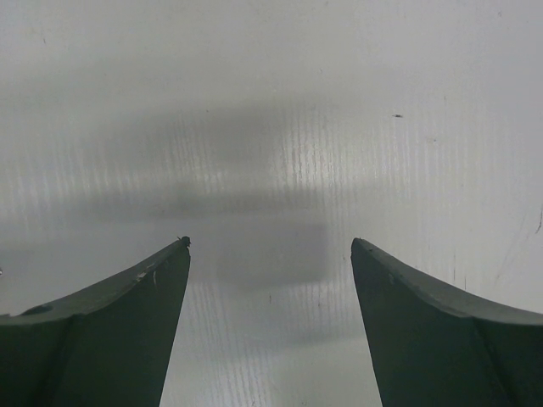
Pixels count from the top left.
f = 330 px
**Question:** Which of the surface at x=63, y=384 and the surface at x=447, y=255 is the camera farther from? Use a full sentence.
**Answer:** When the surface at x=63, y=384 and the surface at x=447, y=255 are compared by camera distance, the farther is the surface at x=447, y=255.

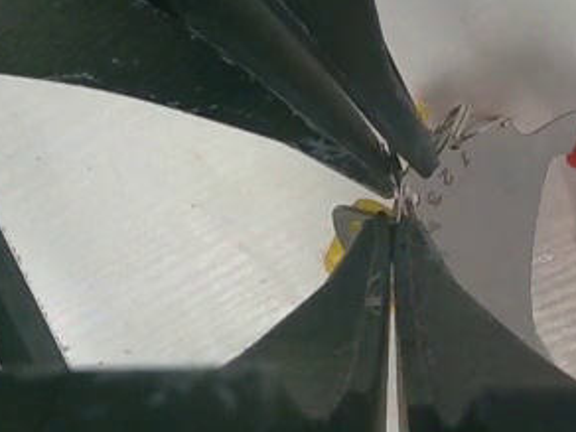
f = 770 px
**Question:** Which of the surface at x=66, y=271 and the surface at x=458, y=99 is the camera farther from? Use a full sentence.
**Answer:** When the surface at x=66, y=271 and the surface at x=458, y=99 are compared by camera distance, the farther is the surface at x=66, y=271.

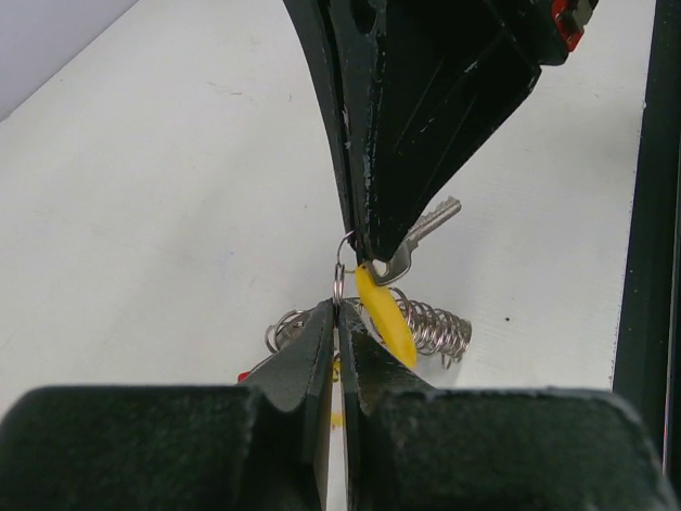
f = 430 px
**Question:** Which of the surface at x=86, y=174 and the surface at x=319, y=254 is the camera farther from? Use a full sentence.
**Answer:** When the surface at x=86, y=174 and the surface at x=319, y=254 are compared by camera distance, the farther is the surface at x=86, y=174.

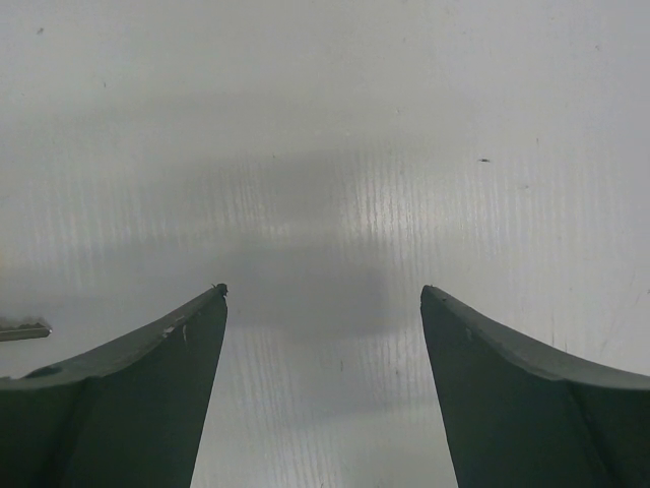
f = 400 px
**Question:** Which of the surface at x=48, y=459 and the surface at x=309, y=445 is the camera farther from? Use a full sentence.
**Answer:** When the surface at x=48, y=459 and the surface at x=309, y=445 are compared by camera distance, the farther is the surface at x=309, y=445.

